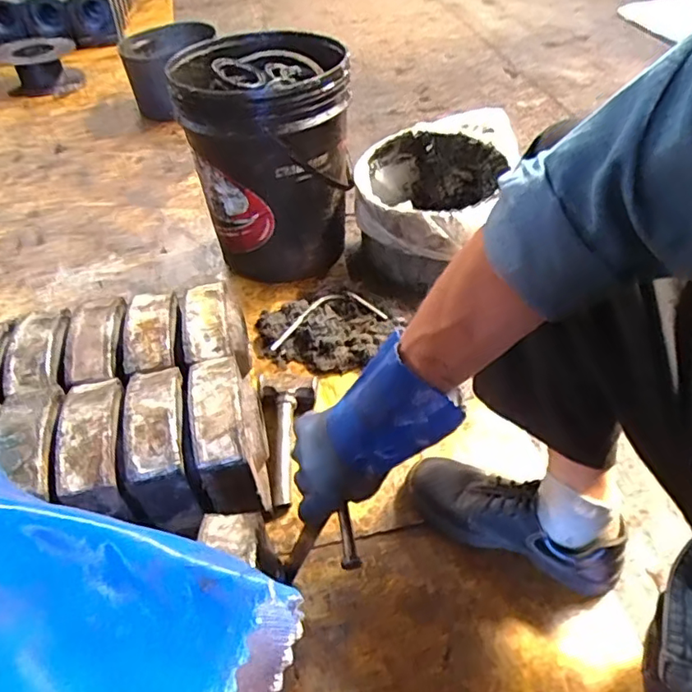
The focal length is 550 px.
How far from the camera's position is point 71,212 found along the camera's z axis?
1.479 metres

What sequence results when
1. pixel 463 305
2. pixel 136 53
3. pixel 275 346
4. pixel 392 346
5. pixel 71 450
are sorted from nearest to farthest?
pixel 463 305 < pixel 392 346 < pixel 71 450 < pixel 275 346 < pixel 136 53

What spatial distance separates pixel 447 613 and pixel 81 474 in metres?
0.472

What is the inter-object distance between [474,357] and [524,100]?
5.946ft

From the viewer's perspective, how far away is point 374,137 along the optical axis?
1933 mm

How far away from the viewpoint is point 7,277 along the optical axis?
1.245m

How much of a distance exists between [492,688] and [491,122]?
3.357 feet

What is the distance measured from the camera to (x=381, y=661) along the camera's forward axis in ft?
2.151

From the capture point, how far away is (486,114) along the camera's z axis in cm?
118.2

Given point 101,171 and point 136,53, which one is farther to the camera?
point 136,53

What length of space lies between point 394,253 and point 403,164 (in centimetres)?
29.9

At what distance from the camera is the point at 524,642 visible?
66.5 cm

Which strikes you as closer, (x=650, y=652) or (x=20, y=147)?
(x=650, y=652)

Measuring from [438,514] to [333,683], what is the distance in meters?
0.247

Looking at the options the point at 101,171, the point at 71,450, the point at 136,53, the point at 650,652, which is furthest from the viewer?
the point at 136,53

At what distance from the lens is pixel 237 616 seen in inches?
4.66

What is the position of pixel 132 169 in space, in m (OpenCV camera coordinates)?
(-0.658, -0.544, 1.701)

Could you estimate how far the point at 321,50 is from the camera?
124.4cm

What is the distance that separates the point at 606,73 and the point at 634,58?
20.9cm

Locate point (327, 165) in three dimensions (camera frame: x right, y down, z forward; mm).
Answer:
(-35, -342, 1047)

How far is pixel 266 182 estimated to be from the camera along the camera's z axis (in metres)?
1.008

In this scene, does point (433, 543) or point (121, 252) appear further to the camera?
point (121, 252)

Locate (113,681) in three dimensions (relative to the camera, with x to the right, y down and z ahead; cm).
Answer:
(-5.0, 7.3, 12.0)
